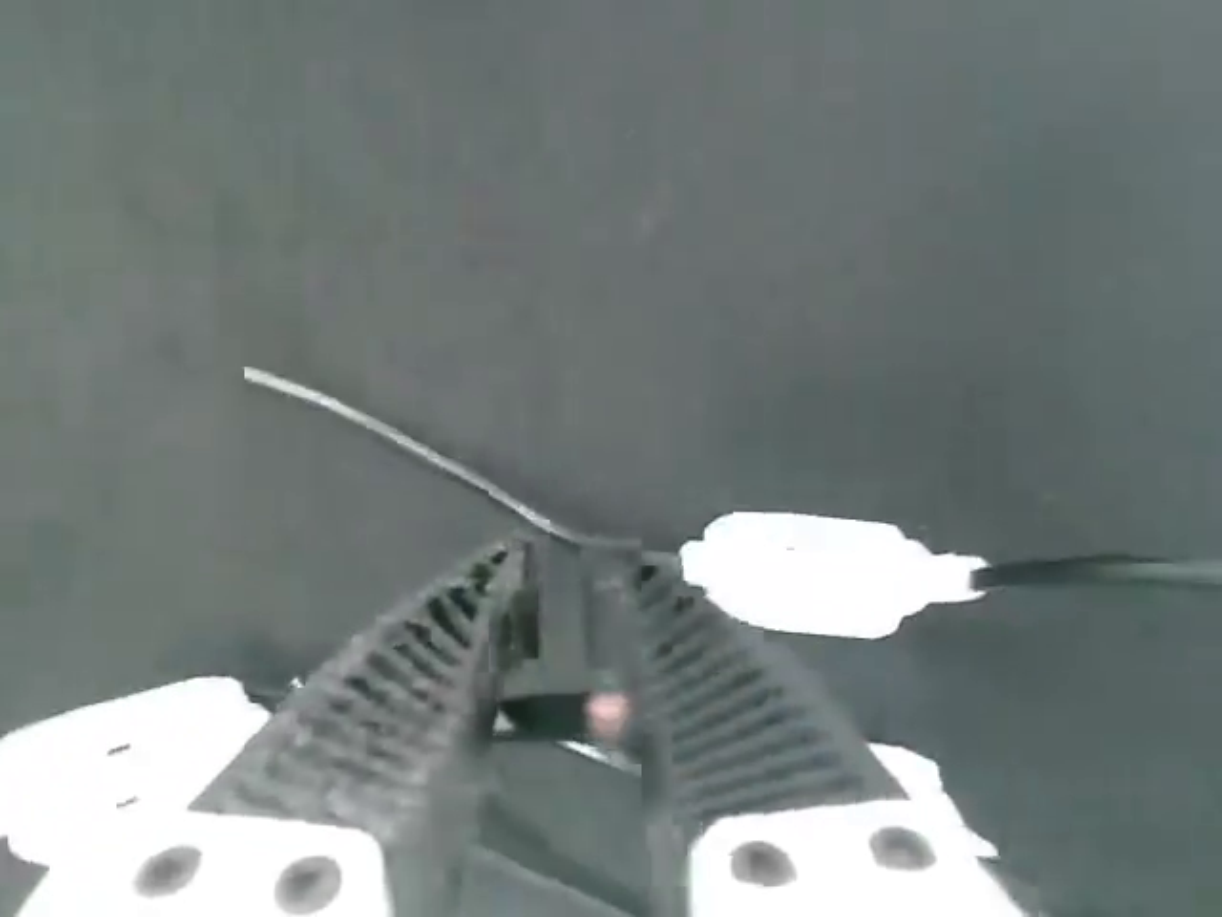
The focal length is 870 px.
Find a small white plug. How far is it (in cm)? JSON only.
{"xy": [783, 572], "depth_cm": 22.5}
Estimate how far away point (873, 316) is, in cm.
25.7
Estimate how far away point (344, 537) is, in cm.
23.6
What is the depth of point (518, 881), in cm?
22.6
